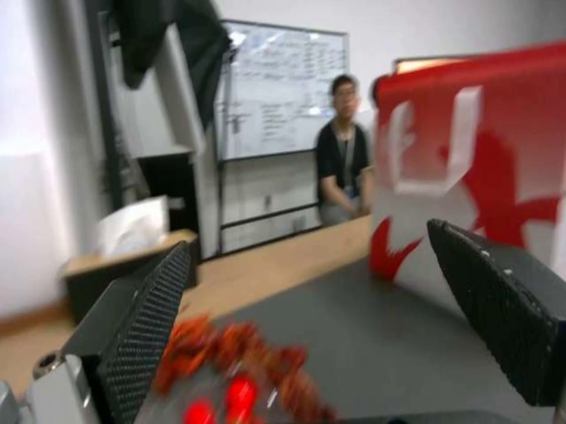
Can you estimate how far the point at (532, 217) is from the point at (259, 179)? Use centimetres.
268 centimetres
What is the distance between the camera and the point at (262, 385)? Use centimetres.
32 centimetres
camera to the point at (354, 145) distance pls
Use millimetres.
2084 millimetres
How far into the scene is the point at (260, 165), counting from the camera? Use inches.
116 inches
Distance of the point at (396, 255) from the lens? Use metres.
0.53 metres
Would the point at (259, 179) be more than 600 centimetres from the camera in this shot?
no
